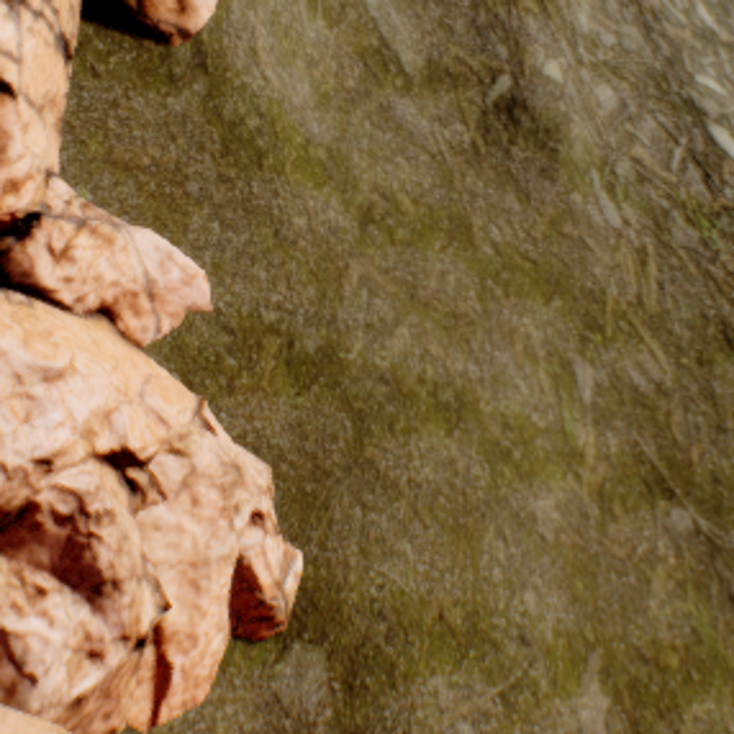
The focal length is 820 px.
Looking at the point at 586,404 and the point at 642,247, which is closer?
the point at 586,404

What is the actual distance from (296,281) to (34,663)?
6.59m

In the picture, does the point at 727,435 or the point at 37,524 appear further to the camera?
the point at 727,435

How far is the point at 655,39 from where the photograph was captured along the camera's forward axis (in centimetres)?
2288

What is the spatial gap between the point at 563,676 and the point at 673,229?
11.2 meters

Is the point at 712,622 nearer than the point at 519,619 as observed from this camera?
No

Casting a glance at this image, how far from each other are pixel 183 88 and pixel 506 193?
798 centimetres

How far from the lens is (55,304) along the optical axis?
1021 cm

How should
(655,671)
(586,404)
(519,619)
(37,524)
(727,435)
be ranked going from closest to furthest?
(37,524) < (519,619) < (655,671) < (586,404) < (727,435)

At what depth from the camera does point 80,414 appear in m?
9.67

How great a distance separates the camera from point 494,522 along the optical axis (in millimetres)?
14999

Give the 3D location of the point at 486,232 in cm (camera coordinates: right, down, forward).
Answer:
(241, -285, 1678)

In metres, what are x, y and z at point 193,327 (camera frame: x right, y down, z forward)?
(-2.57, -0.65, 12.06)

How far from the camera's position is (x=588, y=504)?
1696cm

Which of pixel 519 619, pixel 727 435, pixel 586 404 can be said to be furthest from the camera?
pixel 727 435

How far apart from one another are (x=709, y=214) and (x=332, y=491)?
14313mm

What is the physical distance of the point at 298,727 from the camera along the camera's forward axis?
39.9ft

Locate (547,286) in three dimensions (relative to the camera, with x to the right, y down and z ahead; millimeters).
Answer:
(3806, -1852, 17800)

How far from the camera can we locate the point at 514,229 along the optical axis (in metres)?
17.5

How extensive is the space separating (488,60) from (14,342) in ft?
42.4

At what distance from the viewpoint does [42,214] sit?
31.4 feet

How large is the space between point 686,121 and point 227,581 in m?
18.1

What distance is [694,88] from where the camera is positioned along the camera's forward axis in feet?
76.5
